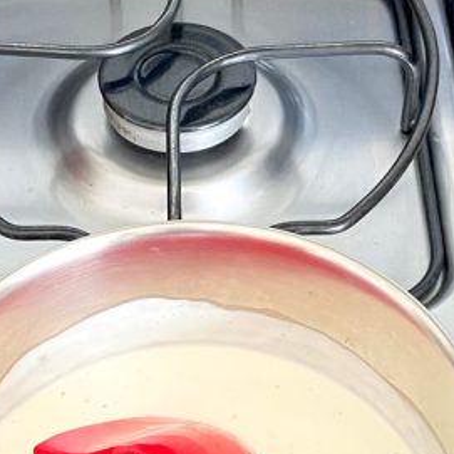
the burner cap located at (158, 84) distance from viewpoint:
0.66 m
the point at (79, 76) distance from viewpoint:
0.69 m
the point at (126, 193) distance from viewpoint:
0.65 m
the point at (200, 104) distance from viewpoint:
0.65 m
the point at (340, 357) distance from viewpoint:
0.61 m
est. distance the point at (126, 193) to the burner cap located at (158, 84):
0.04 m
